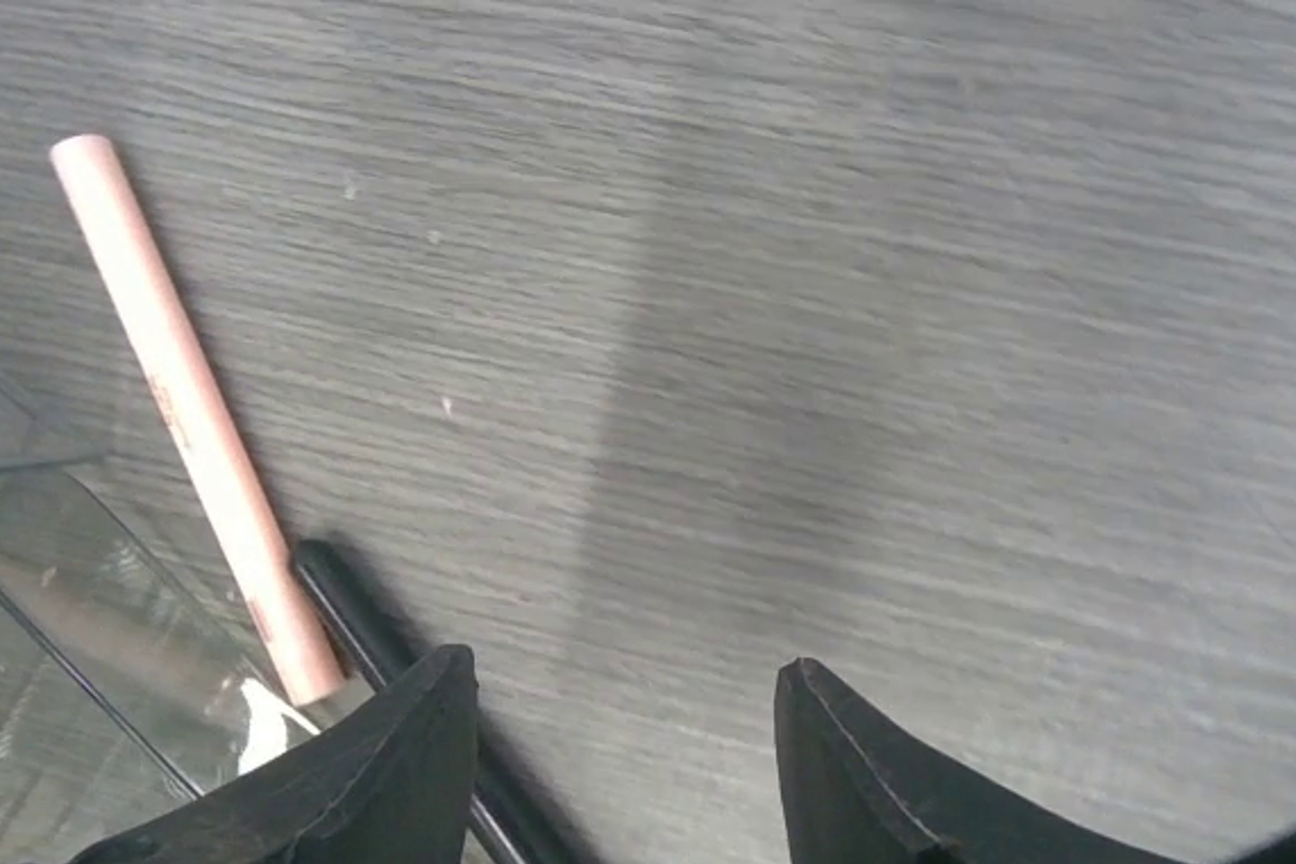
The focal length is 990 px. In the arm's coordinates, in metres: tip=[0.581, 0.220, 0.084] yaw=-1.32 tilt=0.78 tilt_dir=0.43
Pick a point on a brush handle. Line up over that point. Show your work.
Brush handle: pixel (89, 168)
Spot straight below the gripper: (677, 610)
Offset right in the image: about -0.125 m
Offset up in the image: about 0.094 m
Image right, in the arm's axes = (cos(yaw), sin(yaw)) = (cos(-1.32), sin(-1.32)) = (0.248, -0.969)
Image up, in the arm's axes = (-sin(yaw), cos(yaw)) = (0.969, 0.248)
Move = offset right * image right + offset up * image up = -0.125 * (0.248, -0.969) + 0.094 * (0.969, 0.248) = (0.060, 0.144) m
Goal = tip + move = (0.581, 0.220) + (0.060, 0.144) = (0.641, 0.364) m
Distance to move = sqrt(0.060^2 + 0.144^2) = 0.156 m
Lined up already (within 0.02 m)? 0.156 >= 0.02, so no
